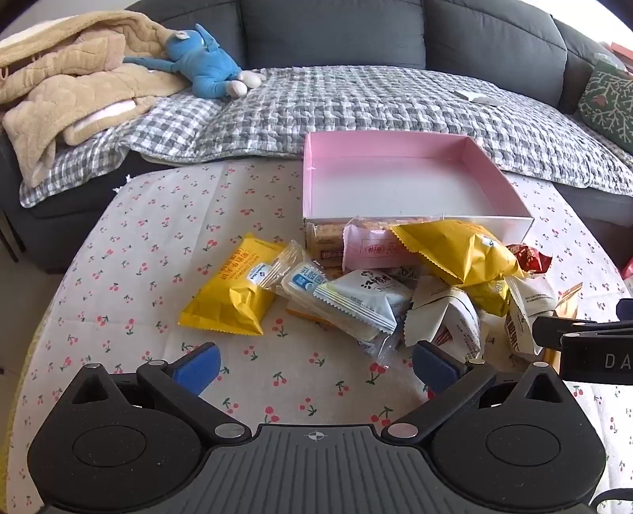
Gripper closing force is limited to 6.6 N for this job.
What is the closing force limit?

The closing force limit is 6.6 N.

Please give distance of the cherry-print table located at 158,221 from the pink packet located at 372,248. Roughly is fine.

11 inches

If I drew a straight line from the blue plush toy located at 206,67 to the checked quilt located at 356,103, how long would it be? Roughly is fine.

17 inches

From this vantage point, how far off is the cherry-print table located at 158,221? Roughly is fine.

14 inches

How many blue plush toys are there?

One

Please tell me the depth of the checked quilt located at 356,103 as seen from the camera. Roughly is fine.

17 inches

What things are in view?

A pink box, assorted wrapped snacks, a patterned tablecloth, a sofa with a checked cover, a blue plush toy, a beige fleecy item, a green cushion and black gripper parts.

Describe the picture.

A black gripper faces a table with a pile of packaged snacks in front of an open pink box, with a dark sofa behind.

